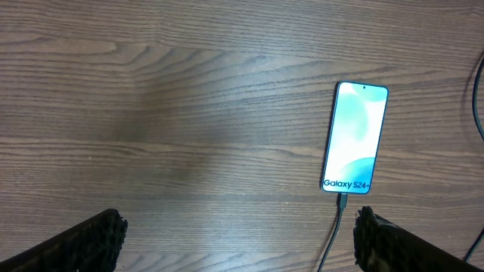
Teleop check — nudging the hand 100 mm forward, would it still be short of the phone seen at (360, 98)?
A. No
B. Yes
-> B. Yes
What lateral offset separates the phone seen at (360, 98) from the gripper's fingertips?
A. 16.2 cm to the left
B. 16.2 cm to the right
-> B. 16.2 cm to the right
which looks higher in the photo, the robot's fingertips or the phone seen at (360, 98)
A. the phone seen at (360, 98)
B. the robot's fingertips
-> A. the phone seen at (360, 98)
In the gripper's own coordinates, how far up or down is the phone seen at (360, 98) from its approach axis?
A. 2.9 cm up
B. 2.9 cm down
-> B. 2.9 cm down
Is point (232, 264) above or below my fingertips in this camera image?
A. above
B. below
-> B. below
